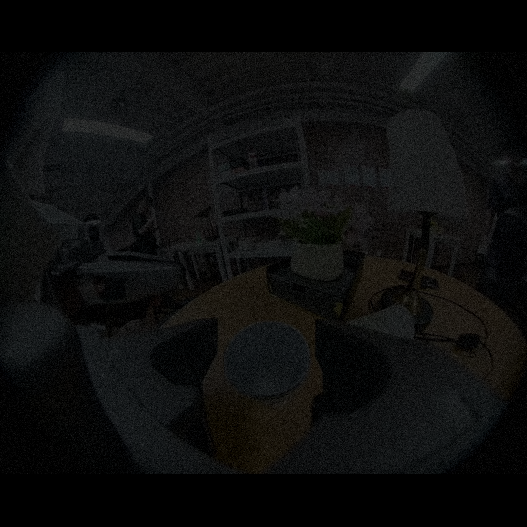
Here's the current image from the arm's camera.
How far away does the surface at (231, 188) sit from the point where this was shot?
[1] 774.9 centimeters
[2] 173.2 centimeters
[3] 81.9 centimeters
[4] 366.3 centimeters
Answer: [2]
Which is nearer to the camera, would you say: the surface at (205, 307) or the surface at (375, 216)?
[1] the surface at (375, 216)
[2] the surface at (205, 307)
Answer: [2]
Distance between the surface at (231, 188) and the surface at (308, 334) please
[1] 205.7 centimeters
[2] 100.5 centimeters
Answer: [1]
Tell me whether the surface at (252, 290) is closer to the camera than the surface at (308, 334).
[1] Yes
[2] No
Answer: [2]
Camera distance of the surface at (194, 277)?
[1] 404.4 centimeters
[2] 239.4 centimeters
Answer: [2]
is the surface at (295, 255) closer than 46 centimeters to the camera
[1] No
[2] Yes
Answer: [2]
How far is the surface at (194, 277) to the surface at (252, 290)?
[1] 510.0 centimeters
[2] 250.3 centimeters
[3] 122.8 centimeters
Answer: [2]
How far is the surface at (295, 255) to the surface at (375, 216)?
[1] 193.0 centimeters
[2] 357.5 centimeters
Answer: [1]
